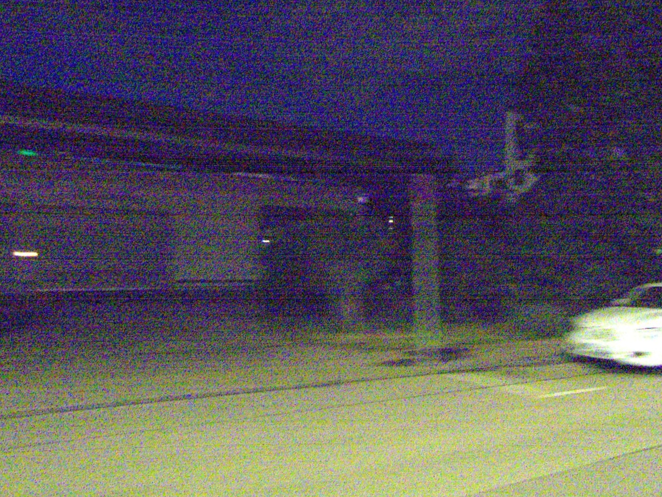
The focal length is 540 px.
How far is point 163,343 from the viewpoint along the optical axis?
9377 mm

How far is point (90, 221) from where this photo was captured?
1840cm

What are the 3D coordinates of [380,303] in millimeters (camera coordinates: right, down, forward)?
(1376, 1457, 14734)

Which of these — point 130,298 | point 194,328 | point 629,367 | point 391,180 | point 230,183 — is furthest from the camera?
point 391,180

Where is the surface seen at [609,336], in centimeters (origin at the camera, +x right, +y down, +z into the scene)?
(432, 131, 805)

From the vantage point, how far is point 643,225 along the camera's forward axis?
43.3 ft

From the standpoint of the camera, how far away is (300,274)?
41.6 ft

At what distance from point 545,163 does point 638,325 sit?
28.3 ft

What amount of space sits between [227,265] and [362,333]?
10375 millimetres

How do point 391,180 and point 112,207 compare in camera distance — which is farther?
point 391,180

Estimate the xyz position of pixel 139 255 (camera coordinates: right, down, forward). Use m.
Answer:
(-6.47, 0.23, 19.05)

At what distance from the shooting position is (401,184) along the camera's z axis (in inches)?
974

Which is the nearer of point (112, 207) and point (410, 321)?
point (410, 321)

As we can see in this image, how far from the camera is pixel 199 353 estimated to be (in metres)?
8.62

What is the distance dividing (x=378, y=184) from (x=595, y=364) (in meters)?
19.1

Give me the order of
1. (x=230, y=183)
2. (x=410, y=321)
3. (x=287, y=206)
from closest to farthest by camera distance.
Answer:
(x=410, y=321)
(x=230, y=183)
(x=287, y=206)

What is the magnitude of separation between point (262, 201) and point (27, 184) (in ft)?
26.8

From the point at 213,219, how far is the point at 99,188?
147 inches

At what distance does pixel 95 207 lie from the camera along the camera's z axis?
60.5 feet

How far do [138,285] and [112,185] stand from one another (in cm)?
325

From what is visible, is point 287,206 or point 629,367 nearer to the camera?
point 629,367

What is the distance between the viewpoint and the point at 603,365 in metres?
8.15

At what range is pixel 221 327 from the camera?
11358 mm
